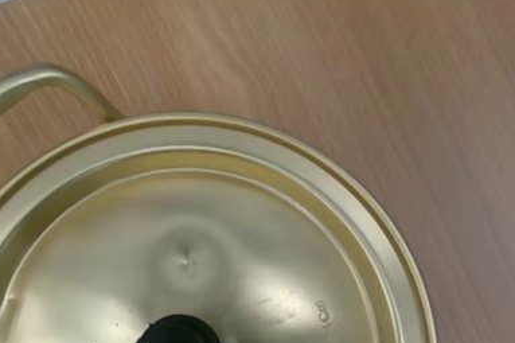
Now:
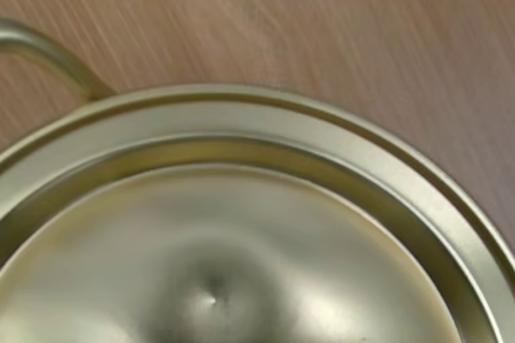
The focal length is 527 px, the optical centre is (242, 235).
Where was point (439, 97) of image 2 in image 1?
[377, 130]
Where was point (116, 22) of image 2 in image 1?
[127, 68]
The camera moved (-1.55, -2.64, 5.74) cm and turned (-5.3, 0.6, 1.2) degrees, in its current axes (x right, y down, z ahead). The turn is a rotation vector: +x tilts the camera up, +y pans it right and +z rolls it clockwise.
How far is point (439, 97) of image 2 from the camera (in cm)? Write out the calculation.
Same point in image 1: (377, 130)
Lens distortion: small
Without the rotation = (377, 130) rotated by (5.3, -0.6, -1.2) degrees = (371, 76)
Shift in x = 371 − 439 = -68 px
Pixels from centre = 371 − 242 = 129 px
Depth = (focal length × move right − pixels from centre × move ahead) / shift = (527 × (-1.55) − 129 × 5.74) / (-68) = (-816.85 − 740.46) / (-68) = -1557.31 / (-68) = 22.9 cm
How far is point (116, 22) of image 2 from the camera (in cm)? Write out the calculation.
Same point in image 1: (127, 68)
Lens distortion: small
Without the rotation = (127, 68) rotated by (5.3, -0.6, -1.2) degrees = (113, 15)
Shift in y = 15 − 22 = -7 px, too small to triangulate
Depth ≈ 22.3 cm
